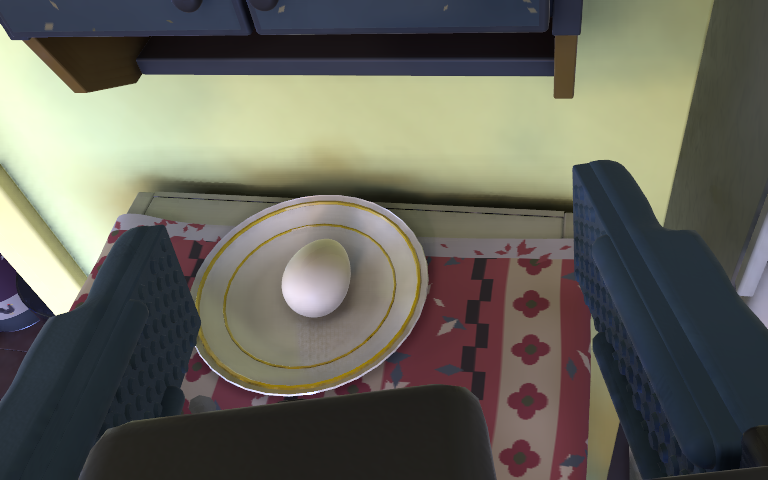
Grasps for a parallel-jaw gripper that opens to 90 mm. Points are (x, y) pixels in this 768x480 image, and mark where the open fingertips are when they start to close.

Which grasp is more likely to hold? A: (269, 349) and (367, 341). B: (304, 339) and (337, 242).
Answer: B

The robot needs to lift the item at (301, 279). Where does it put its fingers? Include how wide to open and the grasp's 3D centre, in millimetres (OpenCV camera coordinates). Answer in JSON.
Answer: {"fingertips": [[270, 307], [370, 271]], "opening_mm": 69, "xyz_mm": [-41, 32, 466]}

